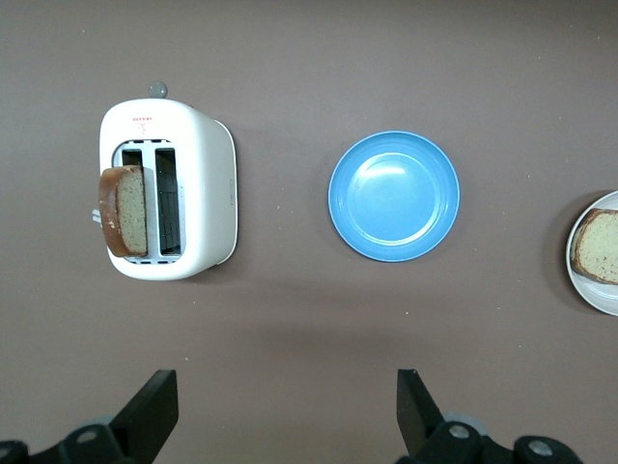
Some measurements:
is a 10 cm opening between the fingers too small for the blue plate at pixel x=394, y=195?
Yes.

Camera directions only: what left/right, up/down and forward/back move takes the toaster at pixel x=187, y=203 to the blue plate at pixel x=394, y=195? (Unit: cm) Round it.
Right by 28 cm; up by 2 cm; forward by 13 cm.

